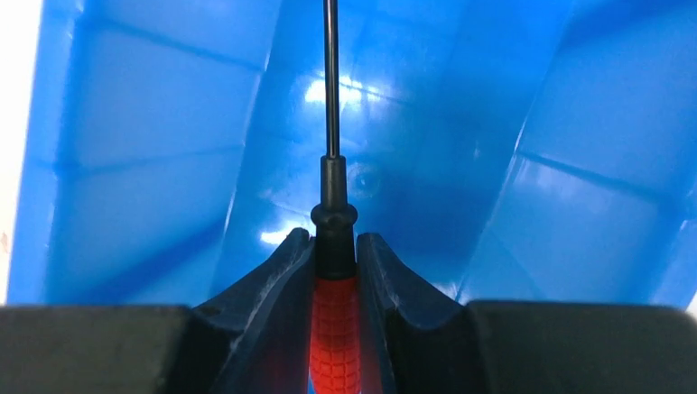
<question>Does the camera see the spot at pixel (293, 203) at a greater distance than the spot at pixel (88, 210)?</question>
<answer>Yes</answer>
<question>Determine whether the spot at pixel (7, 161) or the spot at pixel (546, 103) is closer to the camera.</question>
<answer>The spot at pixel (546, 103)</answer>
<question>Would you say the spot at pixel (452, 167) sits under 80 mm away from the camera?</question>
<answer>No</answer>
